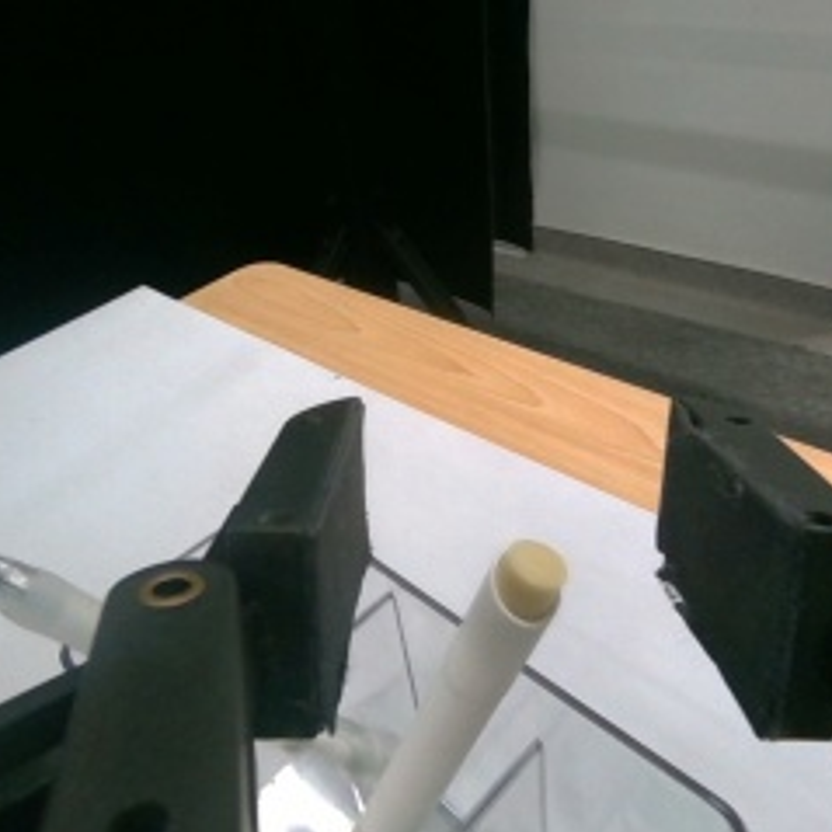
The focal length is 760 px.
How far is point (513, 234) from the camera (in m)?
1.85
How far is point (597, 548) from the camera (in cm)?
29.7
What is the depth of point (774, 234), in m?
1.51
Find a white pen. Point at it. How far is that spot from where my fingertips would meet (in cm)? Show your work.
Where the fingertips would meet: pixel (507, 474), depth: about 11.2 cm
White pen: pixel (36, 600), depth: about 15.0 cm
Ahead = object depth - fingertip depth = 15.0 - 11.2 = 3.8 cm
Right of the fingertips: about -9.1 cm
Down from the fingertips: about 2.8 cm
Total distance = sqrt(ahead^2 + right^2 + down^2) = sqrt(3.8^2 + (-9.1)^2 + 2.8^2) = 10.3 cm
